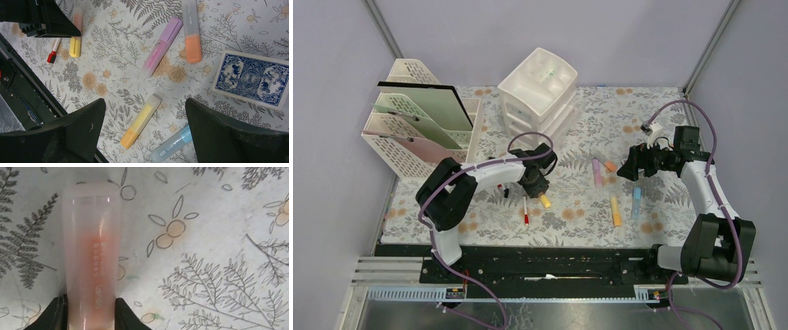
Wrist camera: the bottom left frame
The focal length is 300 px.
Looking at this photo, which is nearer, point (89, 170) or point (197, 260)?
point (89, 170)

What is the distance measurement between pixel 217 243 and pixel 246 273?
0.033 metres

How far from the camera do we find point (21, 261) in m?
0.125

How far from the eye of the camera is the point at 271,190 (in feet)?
0.493

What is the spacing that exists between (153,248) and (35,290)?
0.060 m

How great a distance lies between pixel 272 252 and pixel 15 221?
137 mm

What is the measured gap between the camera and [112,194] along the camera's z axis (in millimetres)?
115

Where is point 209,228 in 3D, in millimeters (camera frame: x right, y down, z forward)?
(30, -10, 150)

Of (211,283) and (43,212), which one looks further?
(211,283)

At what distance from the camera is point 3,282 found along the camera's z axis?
5.02 inches

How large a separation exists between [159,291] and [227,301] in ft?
0.160

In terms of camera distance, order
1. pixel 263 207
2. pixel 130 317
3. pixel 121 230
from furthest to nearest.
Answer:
pixel 263 207 > pixel 121 230 > pixel 130 317

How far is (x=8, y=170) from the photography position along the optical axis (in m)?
0.103

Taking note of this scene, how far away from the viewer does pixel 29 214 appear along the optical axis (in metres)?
0.115

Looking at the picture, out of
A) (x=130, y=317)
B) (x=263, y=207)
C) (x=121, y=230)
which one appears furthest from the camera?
(x=263, y=207)

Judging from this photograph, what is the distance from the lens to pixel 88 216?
114mm

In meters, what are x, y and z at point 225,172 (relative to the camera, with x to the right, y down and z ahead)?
(0.034, -0.033, 0.136)

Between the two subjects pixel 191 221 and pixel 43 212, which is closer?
pixel 43 212

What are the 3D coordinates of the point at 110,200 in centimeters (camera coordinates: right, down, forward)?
(-1.4, -1.9, 11.5)

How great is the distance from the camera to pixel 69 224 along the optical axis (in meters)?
0.114

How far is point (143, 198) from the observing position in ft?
0.424

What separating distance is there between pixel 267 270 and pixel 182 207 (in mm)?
76

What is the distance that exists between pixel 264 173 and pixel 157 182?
51mm
